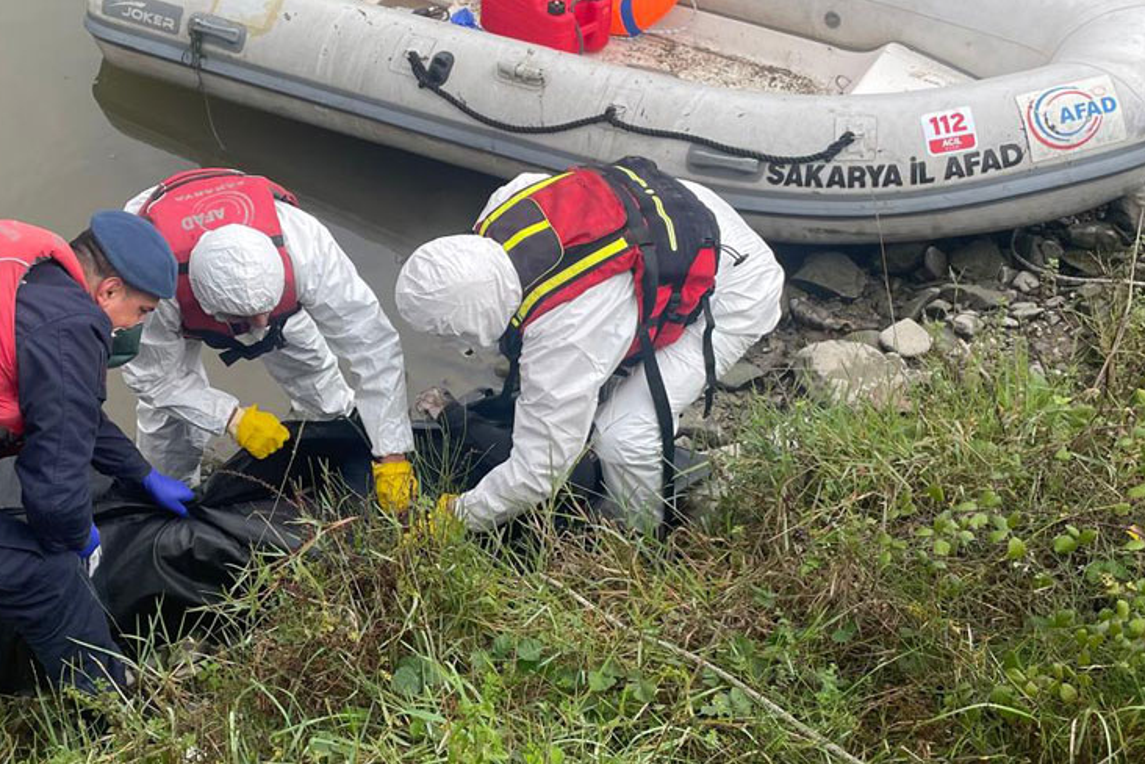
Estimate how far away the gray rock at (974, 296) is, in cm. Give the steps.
Endpoints: (947, 288), (1009, 301)
True size ≈ 21.3 cm
Size in the image = √((1009 - 947)² + (301 - 288)²) = 63 px
Focal length ≈ 1260 px
Depth = focal length × true size / size in the image = 1260 × 21.3 / 63 = 426.0 cm
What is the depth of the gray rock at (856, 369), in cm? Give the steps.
Endpoints: (792, 366), (906, 380)
True size ≈ 33.6 cm
Size in the image = √((906 - 792)² + (380 - 366)²) = 115 px
Depth = focal length × true size / size in the image = 1260 × 33.6 / 115 = 368.1 cm
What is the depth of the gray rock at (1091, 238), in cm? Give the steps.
Endpoints: (1065, 234), (1127, 242)
True size ≈ 21.9 cm
Size in the image = √((1127 - 1065)² + (242 - 234)²) = 63 px
Depth = focal length × true size / size in the image = 1260 × 21.9 / 63 = 438.0 cm
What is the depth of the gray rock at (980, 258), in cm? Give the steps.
Endpoints: (949, 266), (1010, 266)
True size ≈ 21.4 cm
Size in the image = 1010 - 949 = 61 px
Depth = focal length × true size / size in the image = 1260 × 21.4 / 61 = 442.0 cm
